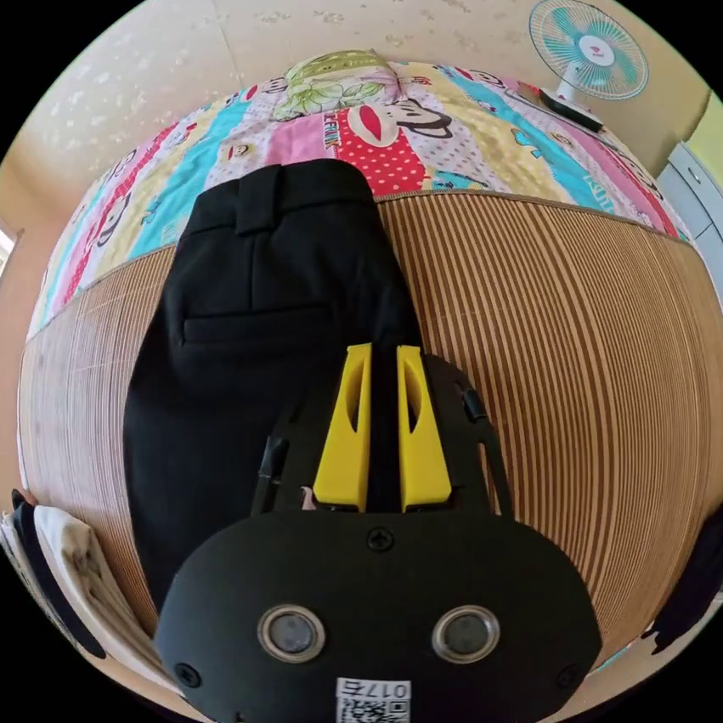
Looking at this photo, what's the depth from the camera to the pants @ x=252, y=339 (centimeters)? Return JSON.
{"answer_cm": 14.1}

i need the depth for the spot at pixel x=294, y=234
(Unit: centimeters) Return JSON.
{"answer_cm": 14.8}

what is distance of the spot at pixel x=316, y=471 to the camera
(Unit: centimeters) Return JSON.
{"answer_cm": 6.7}

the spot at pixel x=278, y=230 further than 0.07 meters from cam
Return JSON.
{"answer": true}

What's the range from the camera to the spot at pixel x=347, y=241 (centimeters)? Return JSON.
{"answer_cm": 14.4}

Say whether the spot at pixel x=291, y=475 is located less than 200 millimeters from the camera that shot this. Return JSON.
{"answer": true}

